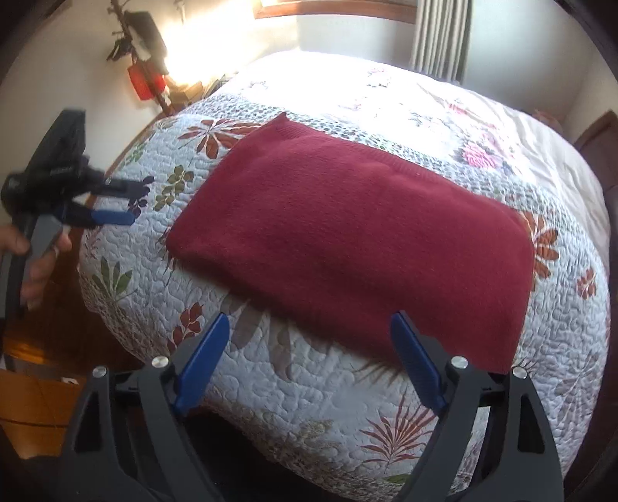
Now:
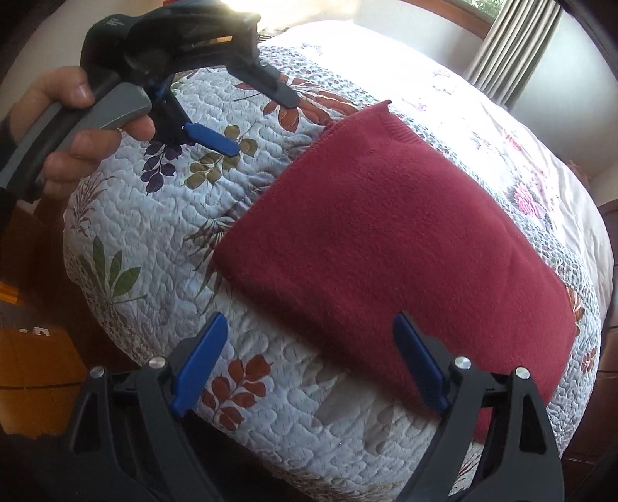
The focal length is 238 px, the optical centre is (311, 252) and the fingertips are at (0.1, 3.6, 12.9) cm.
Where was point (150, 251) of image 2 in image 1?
[136, 258]
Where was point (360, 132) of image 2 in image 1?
[254, 143]
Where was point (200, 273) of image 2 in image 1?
[164, 261]
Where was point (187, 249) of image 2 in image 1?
[157, 248]
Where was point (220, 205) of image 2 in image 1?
[174, 216]
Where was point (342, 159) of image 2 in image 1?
[239, 166]
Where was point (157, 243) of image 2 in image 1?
[140, 251]
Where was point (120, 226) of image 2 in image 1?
[116, 245]
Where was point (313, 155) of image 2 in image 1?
[220, 169]
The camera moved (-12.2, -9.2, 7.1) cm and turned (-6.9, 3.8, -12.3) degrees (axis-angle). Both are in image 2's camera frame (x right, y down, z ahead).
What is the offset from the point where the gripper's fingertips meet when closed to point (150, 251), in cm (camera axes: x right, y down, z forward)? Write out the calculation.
In image 1: (136, 258)
Lens distortion: too large to triangulate
Estimated depth ≈ 22.5 cm
Right of the camera ≈ -18.3 cm
Down from the camera ≈ -0.1 cm
From the fingertips = (right, down, depth) − fingertips = (-18.3, -0.1, 22.5) − (0.1, 3.6, 12.9) = (-18.4, -3.7, 9.6) cm
Would the fingertips close on that exact spot? no
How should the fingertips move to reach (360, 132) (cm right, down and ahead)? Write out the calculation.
In image 1: (254, 143)
Lens distortion: too large to triangulate
Estimated depth ≈ 23.4 cm
Right of the camera ≈ 5.4 cm
Down from the camera ≈ -13.2 cm
From the fingertips = (right, down, depth) − fingertips = (5.4, -13.2, 23.4) − (0.1, 3.6, 12.9) = (5.3, -16.8, 10.5) cm
Would the fingertips close on that exact spot? no
